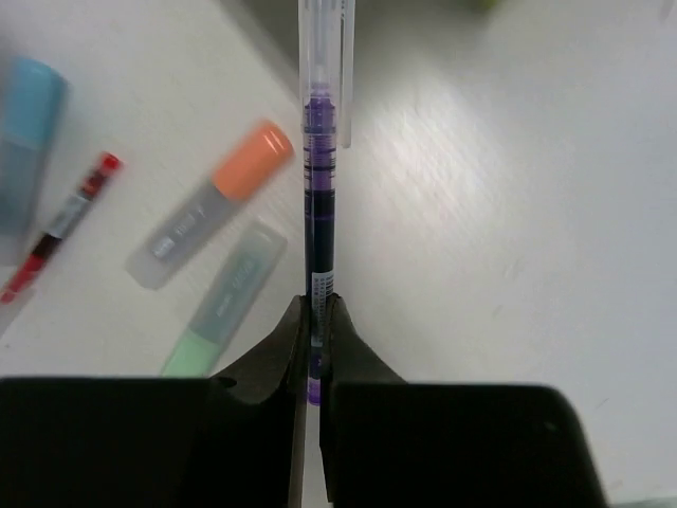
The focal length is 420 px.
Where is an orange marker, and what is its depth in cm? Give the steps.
Pixel: (209, 219)
Edges: (194, 190), (226, 222)
Size in pixels = √((226 − 194)² + (222 − 190)²) = 45 px
Actual size ≈ 2.5 cm
Distance from the camera = focal length × actual size ÷ size in pixels = 420 × 2.5 ÷ 45 = 23.3 cm
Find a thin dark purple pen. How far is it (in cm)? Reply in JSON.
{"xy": [319, 191], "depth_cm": 11.8}
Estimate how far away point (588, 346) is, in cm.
22.4
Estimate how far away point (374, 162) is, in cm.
21.9
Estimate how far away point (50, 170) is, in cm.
23.5
